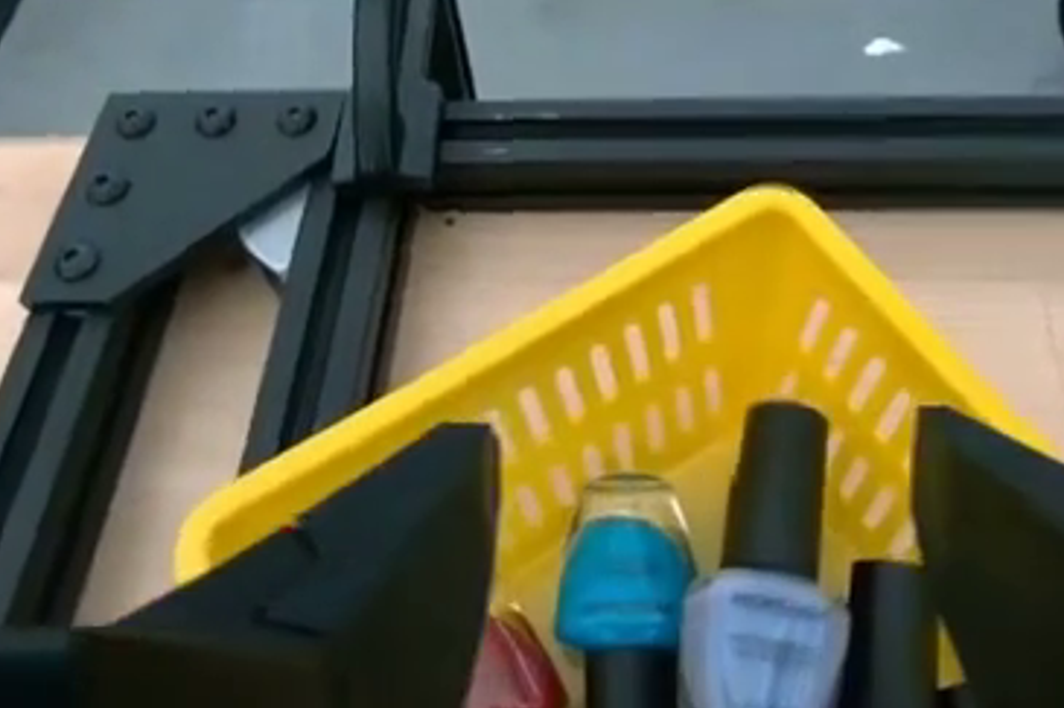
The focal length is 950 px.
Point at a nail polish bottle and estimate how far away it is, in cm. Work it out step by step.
Pixel: (765, 627)
Opposite edges: (689, 595), (823, 595)
Size in the image = 823 - 689 = 134 px
True size: about 2.1 cm
Depth = focal length * true size / size in the image = 950 * 2.1 / 134 = 14.9 cm
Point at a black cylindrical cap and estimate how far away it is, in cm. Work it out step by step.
Pixel: (776, 488)
Opposite edges: (769, 569), (783, 403)
Size in the image = sqrt((783 - 769)^2 + (569 - 403)^2) = 167 px
True size: about 2.8 cm
Depth = focal length * true size / size in the image = 950 * 2.8 / 167 = 15.9 cm
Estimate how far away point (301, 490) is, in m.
0.14
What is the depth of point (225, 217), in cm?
20.8
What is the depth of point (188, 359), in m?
0.22
